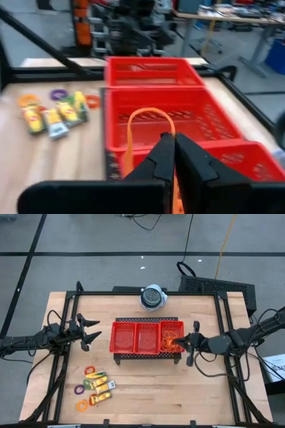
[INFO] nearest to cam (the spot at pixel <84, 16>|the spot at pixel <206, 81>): The spot at pixel <206, 81>
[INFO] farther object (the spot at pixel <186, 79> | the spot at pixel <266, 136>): The spot at pixel <266, 136>
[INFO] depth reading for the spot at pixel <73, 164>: 415 mm
